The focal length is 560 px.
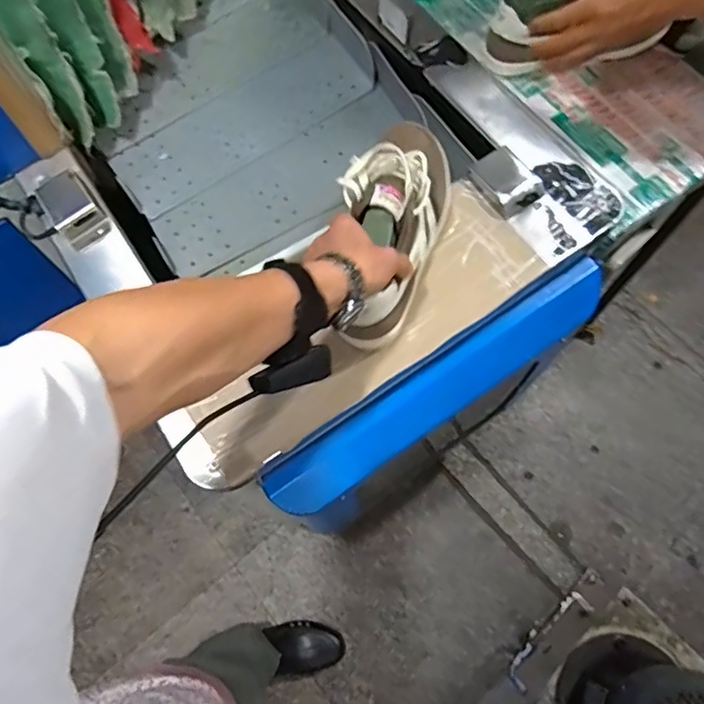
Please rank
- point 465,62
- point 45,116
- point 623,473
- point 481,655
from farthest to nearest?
point 623,473
point 481,655
point 465,62
point 45,116

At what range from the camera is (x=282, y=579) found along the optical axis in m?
1.243

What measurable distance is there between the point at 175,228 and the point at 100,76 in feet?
0.655

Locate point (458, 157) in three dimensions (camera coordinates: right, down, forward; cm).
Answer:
(13.1, -23.9, 68.8)

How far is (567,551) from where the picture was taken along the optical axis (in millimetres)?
1242

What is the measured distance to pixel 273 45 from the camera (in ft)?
2.686

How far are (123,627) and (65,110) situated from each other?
3.422 ft

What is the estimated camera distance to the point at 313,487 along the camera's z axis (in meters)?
0.638

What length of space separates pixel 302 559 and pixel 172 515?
1.043 feet

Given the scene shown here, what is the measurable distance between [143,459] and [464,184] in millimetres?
1024

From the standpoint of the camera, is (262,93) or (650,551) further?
(650,551)

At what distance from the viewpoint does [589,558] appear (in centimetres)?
123.5

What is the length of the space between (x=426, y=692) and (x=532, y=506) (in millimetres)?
456

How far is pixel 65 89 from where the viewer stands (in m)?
0.673

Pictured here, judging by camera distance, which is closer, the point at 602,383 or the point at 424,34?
the point at 424,34

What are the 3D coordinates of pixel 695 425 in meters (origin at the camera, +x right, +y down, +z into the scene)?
(0.830, 0.177, 1.351)

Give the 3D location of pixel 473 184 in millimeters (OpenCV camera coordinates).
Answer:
(147, -203, 680)

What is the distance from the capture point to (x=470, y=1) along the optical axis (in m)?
0.906

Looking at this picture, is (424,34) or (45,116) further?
(424,34)

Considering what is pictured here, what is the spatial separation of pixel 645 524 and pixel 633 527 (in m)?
0.027

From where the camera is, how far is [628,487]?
129.3 centimetres

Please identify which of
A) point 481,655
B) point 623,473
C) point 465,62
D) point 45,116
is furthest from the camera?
point 623,473

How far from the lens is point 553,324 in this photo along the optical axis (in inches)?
27.45
